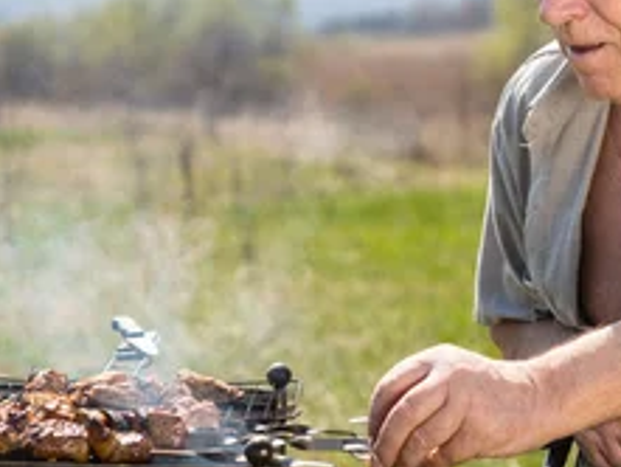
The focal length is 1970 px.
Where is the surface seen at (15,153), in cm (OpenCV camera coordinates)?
(-237, -65, 1598)

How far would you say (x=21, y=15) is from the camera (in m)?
21.1

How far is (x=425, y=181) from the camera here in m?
19.4

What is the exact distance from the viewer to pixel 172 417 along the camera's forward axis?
2.51 metres

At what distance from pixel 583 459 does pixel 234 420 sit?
522 millimetres

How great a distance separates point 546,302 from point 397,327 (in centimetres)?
664

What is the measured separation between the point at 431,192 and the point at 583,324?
589 inches

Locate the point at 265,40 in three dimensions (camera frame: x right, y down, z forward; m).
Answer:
(-0.58, -2.47, 25.24)

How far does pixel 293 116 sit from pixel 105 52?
123 inches

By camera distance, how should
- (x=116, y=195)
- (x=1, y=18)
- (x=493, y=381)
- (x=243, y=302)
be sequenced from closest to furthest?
(x=493, y=381) → (x=243, y=302) → (x=116, y=195) → (x=1, y=18)

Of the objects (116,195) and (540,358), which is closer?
(540,358)

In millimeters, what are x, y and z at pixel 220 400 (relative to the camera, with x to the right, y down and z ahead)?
(-126, 235, 2802)

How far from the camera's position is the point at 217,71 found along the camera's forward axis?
23.1m

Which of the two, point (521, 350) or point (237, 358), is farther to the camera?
point (237, 358)

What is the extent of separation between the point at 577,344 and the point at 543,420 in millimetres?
104

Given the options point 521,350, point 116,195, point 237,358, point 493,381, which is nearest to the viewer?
point 493,381

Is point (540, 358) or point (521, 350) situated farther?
point (521, 350)

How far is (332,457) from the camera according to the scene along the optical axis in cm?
664

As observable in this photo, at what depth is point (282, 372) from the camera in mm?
2787

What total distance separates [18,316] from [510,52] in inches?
752

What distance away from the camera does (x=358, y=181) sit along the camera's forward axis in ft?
62.6

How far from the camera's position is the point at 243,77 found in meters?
23.7

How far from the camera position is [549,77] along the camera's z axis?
2.88 metres
